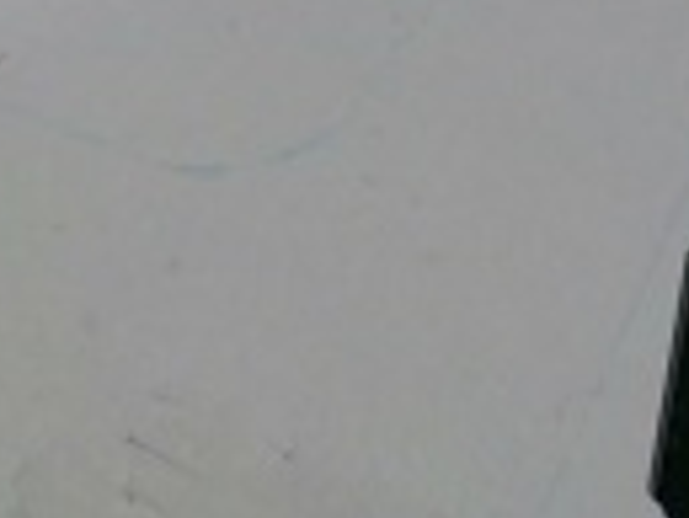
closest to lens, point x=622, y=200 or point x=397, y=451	point x=397, y=451
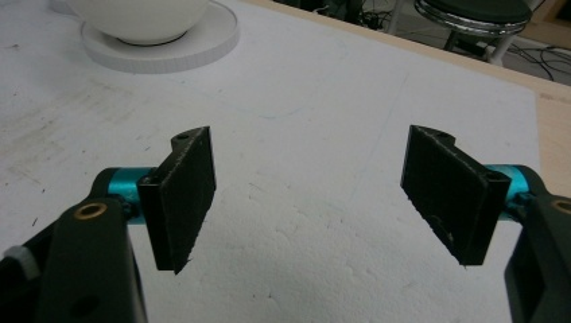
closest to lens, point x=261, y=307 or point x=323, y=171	point x=261, y=307
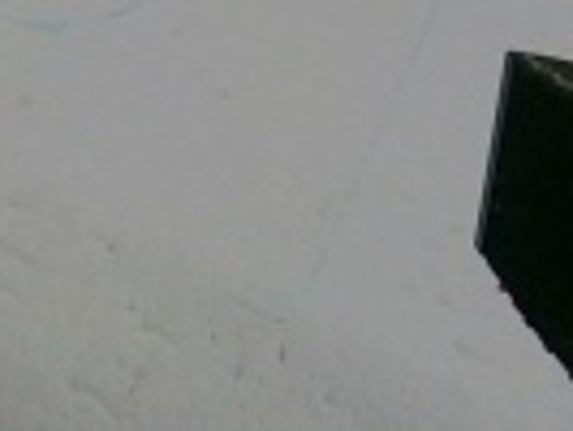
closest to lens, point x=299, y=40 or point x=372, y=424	point x=372, y=424
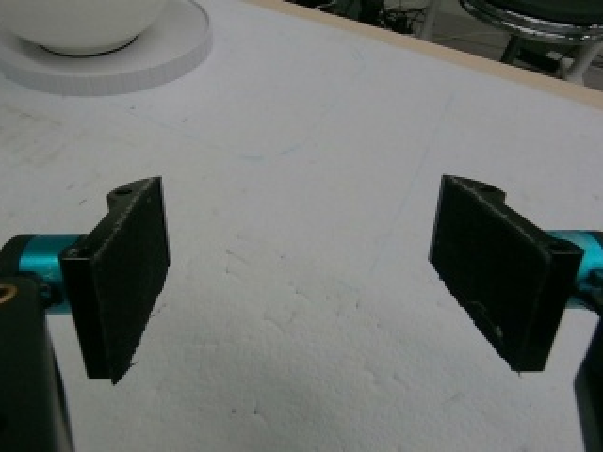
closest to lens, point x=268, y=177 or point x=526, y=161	point x=268, y=177
